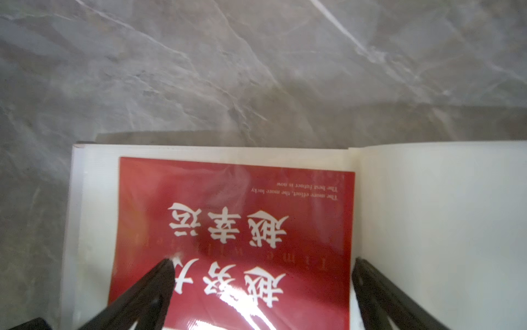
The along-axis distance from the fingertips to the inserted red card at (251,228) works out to 1.8 centimeters.
